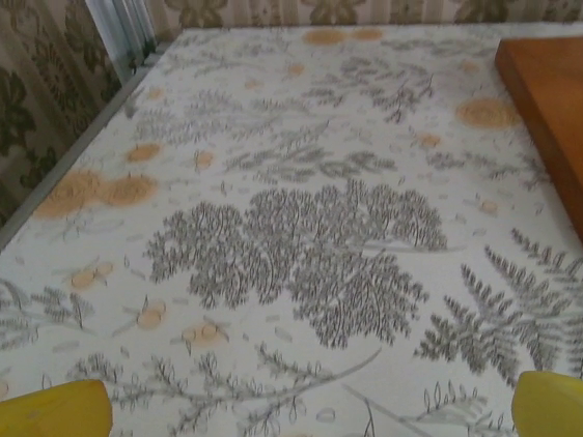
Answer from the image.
Relative to the gripper, how far over to the left or right is the wooden slab?
A. 168 millimeters left
B. 168 millimeters right
-> B
Tell me the distance from the viewpoint to the wooden slab.
A. 524 millimeters
B. 258 millimeters
-> B
up/down in my cam frame to face the wooden slab
A. up
B. down
-> A
